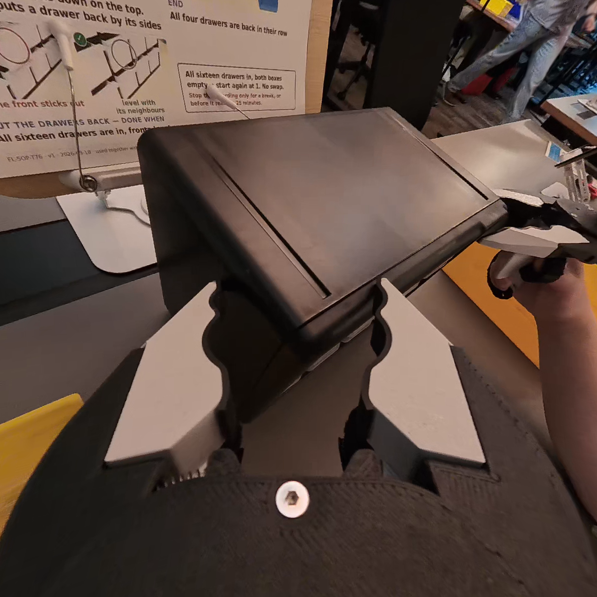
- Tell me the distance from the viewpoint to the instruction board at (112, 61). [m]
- Roughly 0.207 metres from the viewpoint.
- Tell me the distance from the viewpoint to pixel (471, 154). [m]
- Roughly 0.972 metres from the viewpoint.
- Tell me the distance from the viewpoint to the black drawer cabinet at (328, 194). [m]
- Roughly 0.181 metres from the viewpoint.
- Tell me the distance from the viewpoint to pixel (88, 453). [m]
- Roughly 0.061 metres from the viewpoint.
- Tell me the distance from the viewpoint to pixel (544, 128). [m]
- Roughly 1.516 metres from the viewpoint.
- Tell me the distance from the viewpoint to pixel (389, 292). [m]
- Roughly 0.117 metres from the viewpoint.
